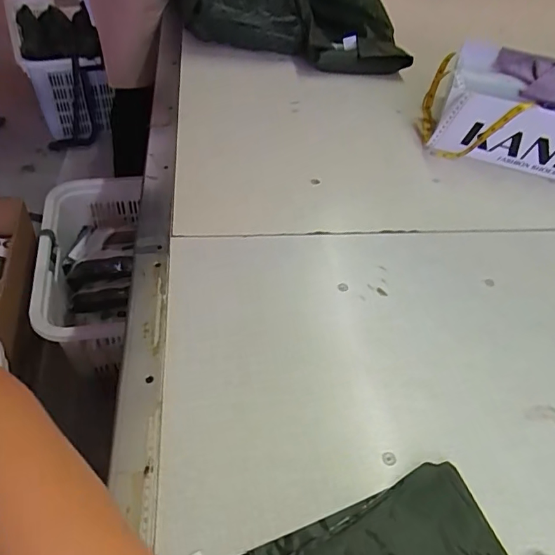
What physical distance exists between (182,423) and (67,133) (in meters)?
2.01

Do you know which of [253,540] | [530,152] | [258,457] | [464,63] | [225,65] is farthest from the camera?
[225,65]

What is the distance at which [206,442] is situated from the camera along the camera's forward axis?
1.684 feet

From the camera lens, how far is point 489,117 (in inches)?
36.04

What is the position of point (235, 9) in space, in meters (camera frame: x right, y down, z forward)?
(-0.100, -0.644, 1.174)

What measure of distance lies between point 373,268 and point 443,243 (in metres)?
0.14

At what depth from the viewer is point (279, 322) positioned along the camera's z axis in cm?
63.8

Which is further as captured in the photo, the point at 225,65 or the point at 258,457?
the point at 225,65

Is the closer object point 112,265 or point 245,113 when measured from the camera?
point 245,113

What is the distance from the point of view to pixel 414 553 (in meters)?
0.46

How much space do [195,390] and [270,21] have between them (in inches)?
39.45

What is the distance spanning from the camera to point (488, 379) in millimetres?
601

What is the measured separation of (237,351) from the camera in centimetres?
60.3

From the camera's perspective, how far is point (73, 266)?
4.478 feet

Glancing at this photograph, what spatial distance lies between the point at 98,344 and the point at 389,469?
0.97m

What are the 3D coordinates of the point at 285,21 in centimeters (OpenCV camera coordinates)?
(2.0, -63.2, 120.3)

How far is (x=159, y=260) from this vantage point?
683mm

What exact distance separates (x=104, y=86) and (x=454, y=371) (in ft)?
6.25

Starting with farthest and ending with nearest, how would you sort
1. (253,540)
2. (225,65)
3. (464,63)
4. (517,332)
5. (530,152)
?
1. (225,65)
2. (464,63)
3. (530,152)
4. (517,332)
5. (253,540)

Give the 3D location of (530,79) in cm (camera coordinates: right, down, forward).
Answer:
(52.9, -41.5, 101.9)

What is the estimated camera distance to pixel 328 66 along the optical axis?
1.20 metres

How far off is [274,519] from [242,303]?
0.911 feet

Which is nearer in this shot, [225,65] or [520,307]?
[520,307]
